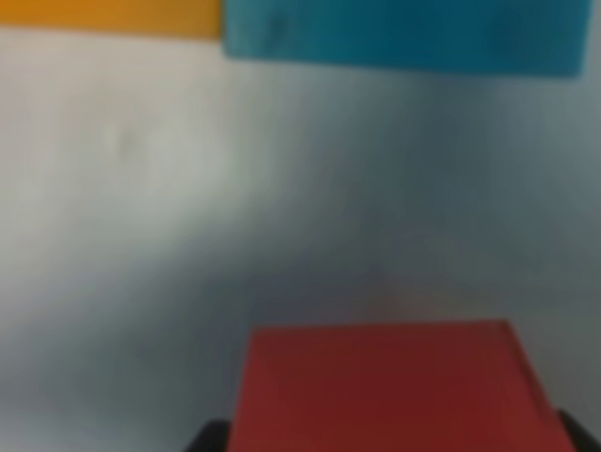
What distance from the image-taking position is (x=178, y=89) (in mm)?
129

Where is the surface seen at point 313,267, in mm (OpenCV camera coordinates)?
(2, 7, 134)

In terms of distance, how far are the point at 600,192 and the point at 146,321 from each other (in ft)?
0.255

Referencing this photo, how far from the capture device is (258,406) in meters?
0.108

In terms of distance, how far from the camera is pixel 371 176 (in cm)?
13.0

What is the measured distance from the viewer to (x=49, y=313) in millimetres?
137

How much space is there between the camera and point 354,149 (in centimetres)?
13.0

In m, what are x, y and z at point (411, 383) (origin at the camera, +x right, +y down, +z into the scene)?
(0.015, 0.022, 0.111)

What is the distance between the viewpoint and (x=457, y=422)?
4.04 inches

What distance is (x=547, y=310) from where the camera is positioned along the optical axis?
0.134 m

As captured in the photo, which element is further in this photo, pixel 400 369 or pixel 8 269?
pixel 8 269

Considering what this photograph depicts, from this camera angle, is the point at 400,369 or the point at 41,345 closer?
the point at 400,369

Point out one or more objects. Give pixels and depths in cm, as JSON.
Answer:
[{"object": "scattered red cube", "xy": [399, 443], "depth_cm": 9.9}]

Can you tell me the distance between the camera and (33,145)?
131 millimetres

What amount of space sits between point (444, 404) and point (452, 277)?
0.032 m

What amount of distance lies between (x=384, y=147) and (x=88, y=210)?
49 millimetres

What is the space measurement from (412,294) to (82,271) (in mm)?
54
